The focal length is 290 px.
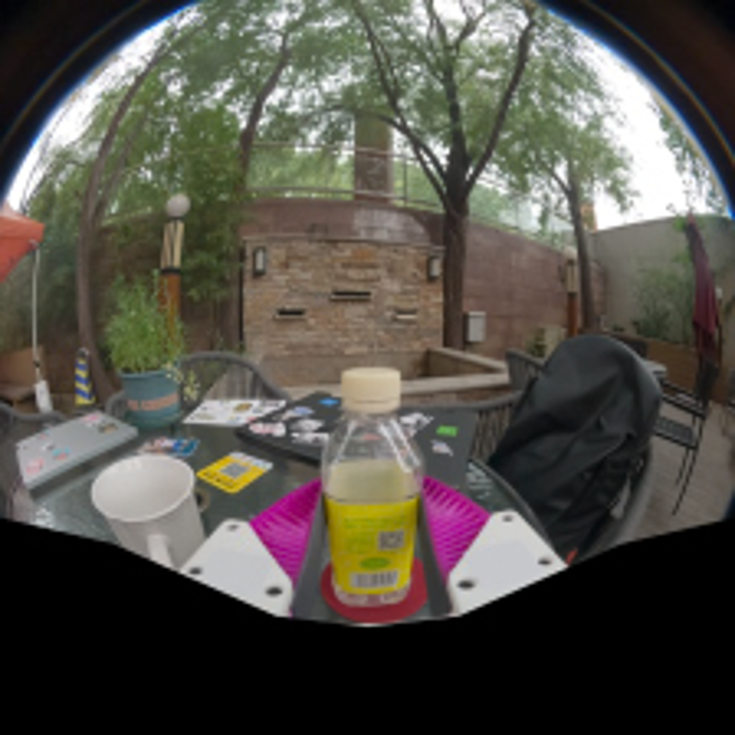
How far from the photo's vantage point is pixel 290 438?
0.38 metres

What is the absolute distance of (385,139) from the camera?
10.454ft

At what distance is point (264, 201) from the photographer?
2.95 m

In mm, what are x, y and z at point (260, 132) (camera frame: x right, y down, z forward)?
(-1480, -3180, 2671)

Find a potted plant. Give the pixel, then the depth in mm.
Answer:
[146,346], 451 mm

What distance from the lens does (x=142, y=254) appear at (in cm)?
196.1

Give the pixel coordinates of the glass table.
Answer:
(493, 493)

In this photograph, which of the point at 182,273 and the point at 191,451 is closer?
the point at 191,451

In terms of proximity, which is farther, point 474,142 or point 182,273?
point 474,142

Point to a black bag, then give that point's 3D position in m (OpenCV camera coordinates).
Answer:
(579, 428), at (0.305, 0.091, 0.325)

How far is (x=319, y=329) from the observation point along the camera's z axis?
10.990 feet

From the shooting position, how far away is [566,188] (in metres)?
3.40

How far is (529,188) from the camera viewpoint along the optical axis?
12.217 ft

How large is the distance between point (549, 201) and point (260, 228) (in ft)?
16.21

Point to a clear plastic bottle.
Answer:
(372, 493)

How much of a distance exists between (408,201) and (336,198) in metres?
1.00

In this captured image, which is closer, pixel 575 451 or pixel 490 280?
pixel 575 451

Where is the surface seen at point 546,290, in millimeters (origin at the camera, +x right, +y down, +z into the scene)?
(3147, -1343, 4264)

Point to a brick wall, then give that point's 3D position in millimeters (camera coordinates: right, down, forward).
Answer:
[346, 290], at (-278, -907, 3360)

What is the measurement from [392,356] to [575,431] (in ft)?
10.96

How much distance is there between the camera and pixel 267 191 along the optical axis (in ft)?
9.66

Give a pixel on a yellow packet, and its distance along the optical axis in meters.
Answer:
(231, 474), 0.306 meters

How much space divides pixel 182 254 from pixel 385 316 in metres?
2.47
